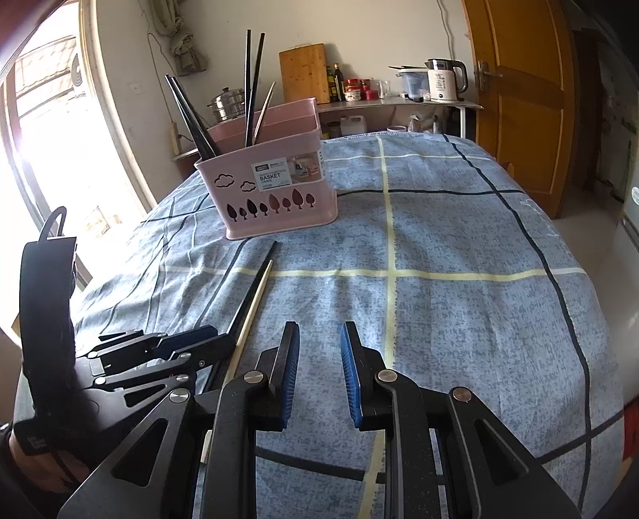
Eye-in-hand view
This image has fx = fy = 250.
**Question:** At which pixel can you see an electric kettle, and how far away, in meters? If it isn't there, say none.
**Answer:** (443,80), 0.787 m

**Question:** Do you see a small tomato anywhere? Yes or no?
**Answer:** no

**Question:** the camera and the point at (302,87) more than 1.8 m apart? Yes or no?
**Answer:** no

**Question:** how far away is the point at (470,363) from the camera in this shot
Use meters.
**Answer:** The range from the camera to the point at (470,363) is 0.132 m.

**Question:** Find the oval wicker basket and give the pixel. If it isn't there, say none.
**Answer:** none

